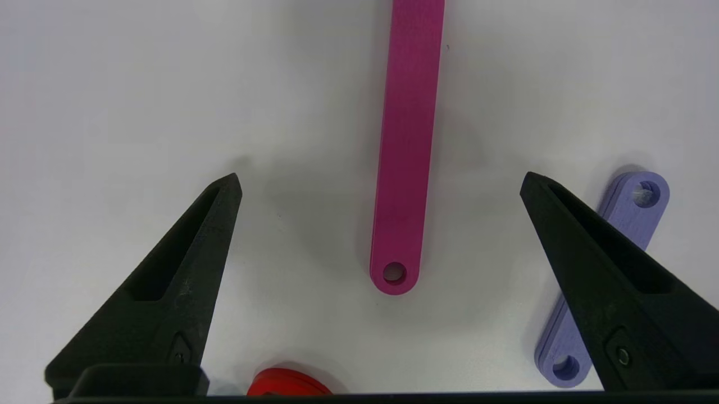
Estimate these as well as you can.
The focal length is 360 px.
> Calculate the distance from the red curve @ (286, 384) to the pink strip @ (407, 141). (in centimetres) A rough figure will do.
10 cm
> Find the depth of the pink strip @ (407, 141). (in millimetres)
132 mm
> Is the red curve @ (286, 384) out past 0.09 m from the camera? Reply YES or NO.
YES
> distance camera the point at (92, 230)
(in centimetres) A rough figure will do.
15 cm
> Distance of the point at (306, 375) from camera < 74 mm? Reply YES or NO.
NO
